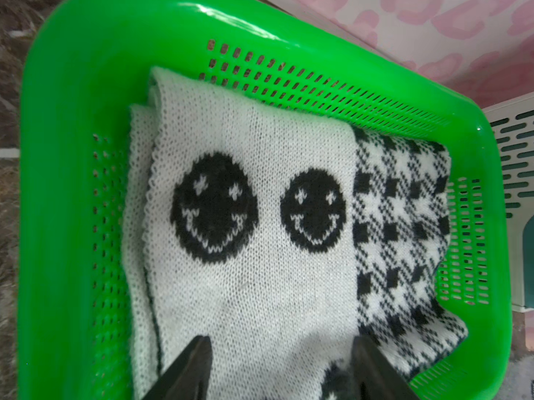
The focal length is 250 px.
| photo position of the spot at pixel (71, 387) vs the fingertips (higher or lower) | Lower. |
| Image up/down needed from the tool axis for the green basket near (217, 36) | Up. |
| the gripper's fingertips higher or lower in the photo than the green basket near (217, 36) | Lower. |
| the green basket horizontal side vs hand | Left. |
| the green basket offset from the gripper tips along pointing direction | 9 centimetres. |
